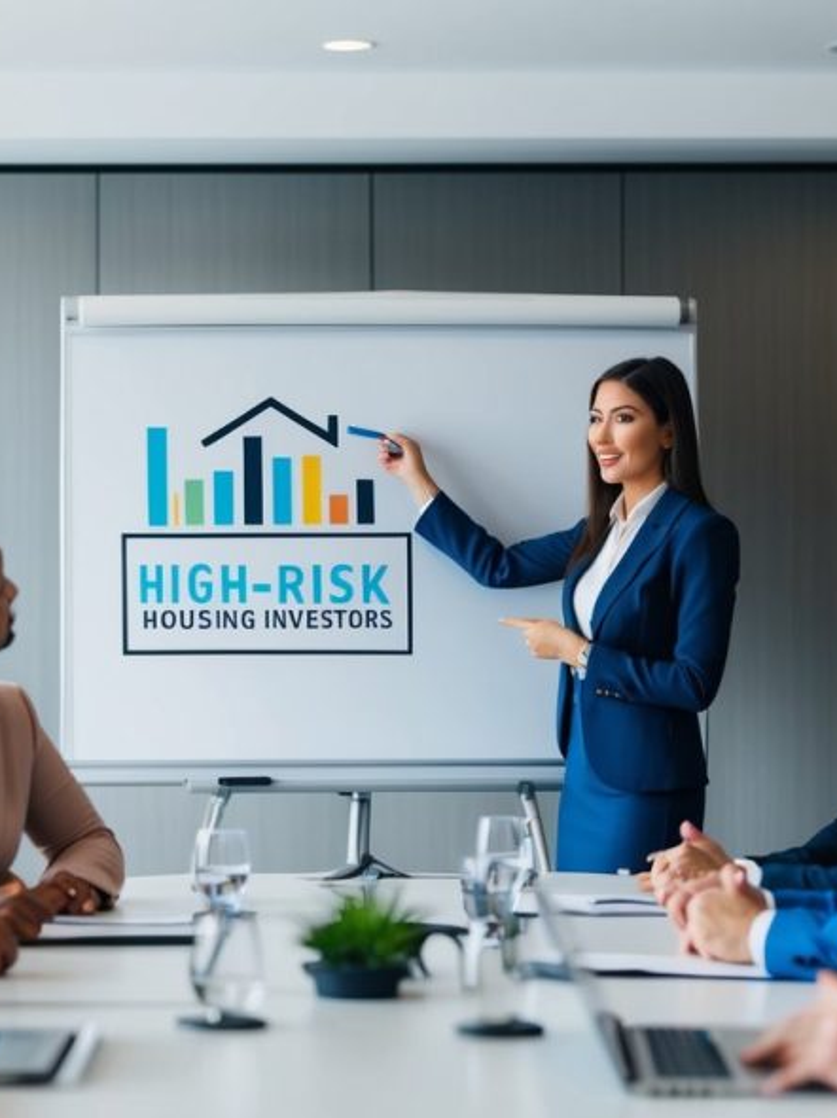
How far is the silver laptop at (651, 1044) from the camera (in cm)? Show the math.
Endpoints: (536, 885), (768, 1093)
Actual span ≈ 31.2 cm
Apparent span = √((768 − 536)² + (1093 − 885)²) = 312 px
Focal length ≈ 2050 px
Distance from the camera = focal length × actual span / apparent span = 2050 × 31.2 / 312 = 205.0 cm
